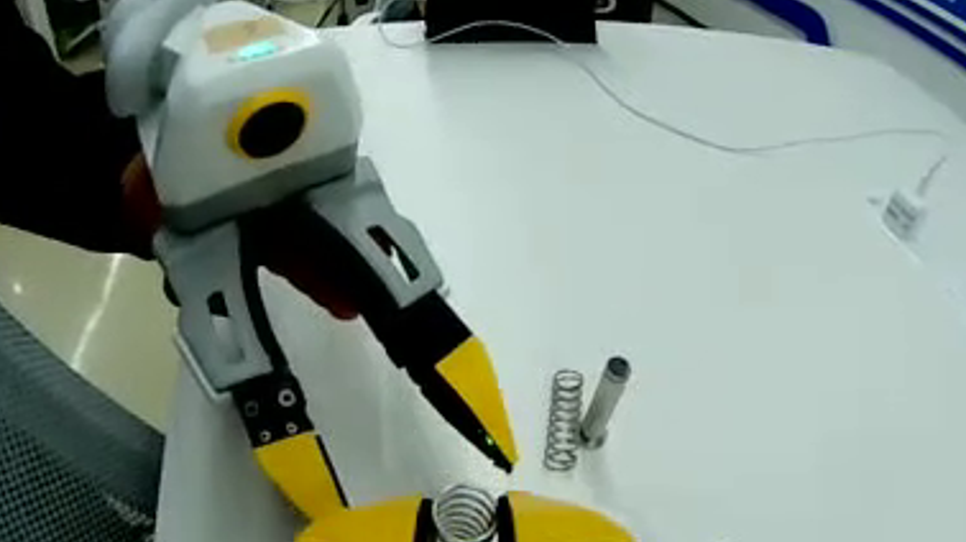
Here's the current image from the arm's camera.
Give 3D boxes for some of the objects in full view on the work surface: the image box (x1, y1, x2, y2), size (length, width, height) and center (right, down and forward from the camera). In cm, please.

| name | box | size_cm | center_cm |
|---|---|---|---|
| metal pin | [580, 355, 631, 450] | [1.2, 0.8, 5.8] | [5.4, 6.3, 23.4] |

